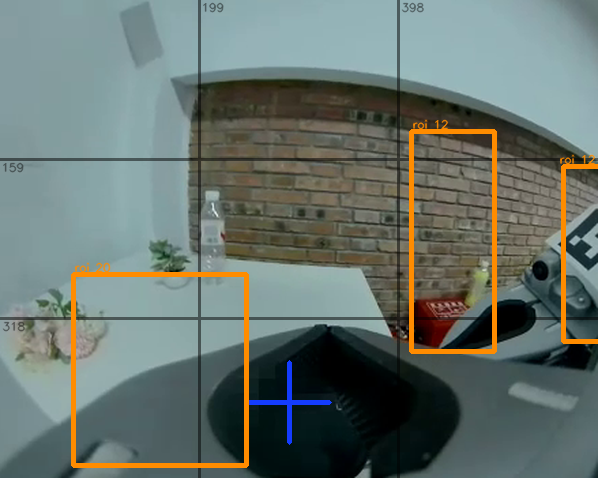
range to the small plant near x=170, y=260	47 centimeters
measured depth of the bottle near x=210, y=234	47 centimeters
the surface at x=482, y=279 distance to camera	70 centimeters
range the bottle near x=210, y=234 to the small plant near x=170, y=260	12 centimeters
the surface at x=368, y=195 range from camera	78 centimeters
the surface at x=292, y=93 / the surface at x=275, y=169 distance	32 centimeters
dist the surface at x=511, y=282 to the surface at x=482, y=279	38 centimeters
